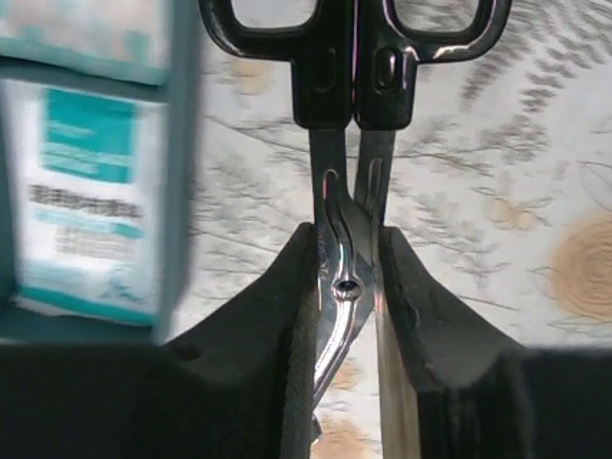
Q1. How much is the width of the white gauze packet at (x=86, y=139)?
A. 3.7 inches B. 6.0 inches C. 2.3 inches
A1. C

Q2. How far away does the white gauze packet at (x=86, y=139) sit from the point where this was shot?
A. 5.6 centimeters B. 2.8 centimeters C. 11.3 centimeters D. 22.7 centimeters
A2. D

